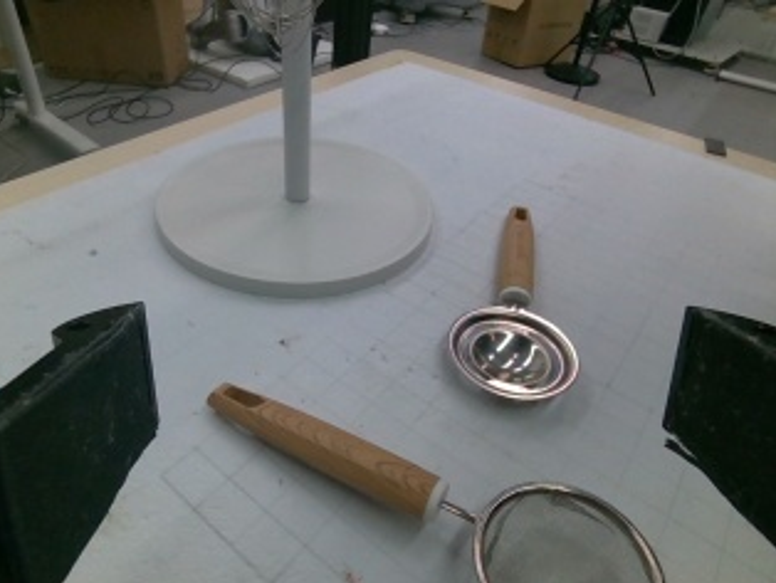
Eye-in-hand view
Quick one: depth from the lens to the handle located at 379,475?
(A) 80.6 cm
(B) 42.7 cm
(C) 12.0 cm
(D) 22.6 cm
D
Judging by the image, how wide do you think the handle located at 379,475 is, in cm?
1.9 cm.
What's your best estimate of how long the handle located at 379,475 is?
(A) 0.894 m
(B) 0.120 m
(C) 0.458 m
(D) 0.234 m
B
